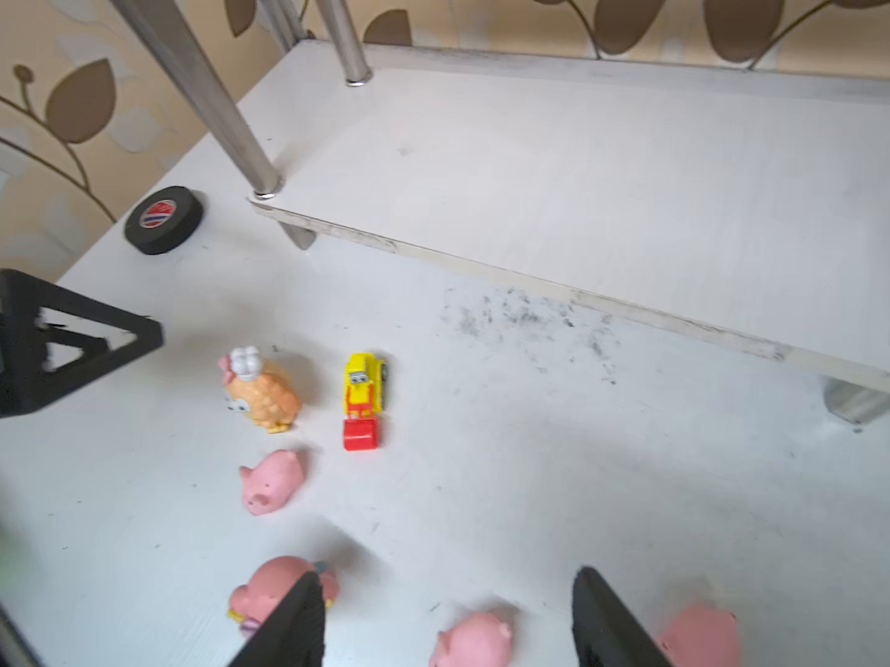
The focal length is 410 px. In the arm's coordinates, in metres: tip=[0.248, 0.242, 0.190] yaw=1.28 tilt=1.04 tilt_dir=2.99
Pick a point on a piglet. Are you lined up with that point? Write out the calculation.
Piglet: pixel (468, 655)
Going straight down, the gripper lands at: (504, 623)
Error right in the image ≈ -0.020 m
Error up in the image ≈ -0.013 m
Image right, in the arm's axes = (cos(yaw), sin(yaw)) = (cos(1.28), sin(1.28)) = (0.287, 0.958)
Image up, in the arm's axes = (-sin(yaw), cos(yaw)) = (-0.958, 0.287)
Move = error right * image right + error up * image up = -0.020 * (0.287, 0.958) + (-0.013) * (-0.958, 0.287) = (0.007, -0.023) m
Target = tip + move = (0.248, 0.242) + (0.007, -0.023) = (0.255, 0.219) m
Distance to move = sqrt(0.007^2 + (-0.023)^2) = 0.024 m
Lined up (within 0.02 m)? 0.024 >= 0.02, so no
